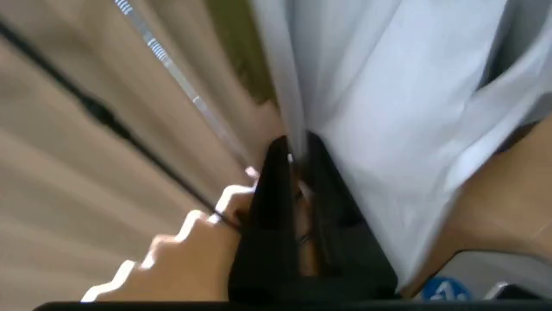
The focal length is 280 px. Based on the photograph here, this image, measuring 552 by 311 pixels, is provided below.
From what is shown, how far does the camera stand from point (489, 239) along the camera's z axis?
871 millimetres

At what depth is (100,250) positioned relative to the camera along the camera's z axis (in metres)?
0.992

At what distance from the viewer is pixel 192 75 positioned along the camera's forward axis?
70.8 cm

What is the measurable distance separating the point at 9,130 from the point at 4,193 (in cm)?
19.8

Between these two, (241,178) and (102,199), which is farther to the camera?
(241,178)

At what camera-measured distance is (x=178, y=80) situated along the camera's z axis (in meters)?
0.694

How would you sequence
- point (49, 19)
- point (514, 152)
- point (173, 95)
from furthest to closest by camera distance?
point (514, 152) > point (173, 95) > point (49, 19)

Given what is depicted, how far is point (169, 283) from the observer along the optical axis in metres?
1.086

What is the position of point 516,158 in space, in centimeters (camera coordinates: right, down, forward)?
(82.9, 0.7, 95.7)

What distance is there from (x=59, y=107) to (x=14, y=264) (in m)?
0.598

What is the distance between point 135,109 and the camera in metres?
0.707

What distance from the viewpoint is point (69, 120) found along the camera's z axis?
63.3cm

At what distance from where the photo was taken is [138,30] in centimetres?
57.7

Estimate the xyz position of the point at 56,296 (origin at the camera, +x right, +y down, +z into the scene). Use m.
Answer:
(-0.833, 0.533, 1.050)

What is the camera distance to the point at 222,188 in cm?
110.2

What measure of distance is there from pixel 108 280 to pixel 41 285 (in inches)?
8.83

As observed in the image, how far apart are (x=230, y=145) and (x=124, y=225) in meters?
0.474

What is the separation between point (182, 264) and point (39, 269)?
0.459 meters

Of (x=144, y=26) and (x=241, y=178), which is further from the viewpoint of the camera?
(x=241, y=178)

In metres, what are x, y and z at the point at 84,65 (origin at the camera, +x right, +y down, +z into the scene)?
(-0.402, -0.193, 0.583)

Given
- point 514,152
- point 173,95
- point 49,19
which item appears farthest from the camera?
point 514,152

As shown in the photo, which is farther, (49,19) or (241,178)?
(241,178)

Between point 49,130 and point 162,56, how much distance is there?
308mm
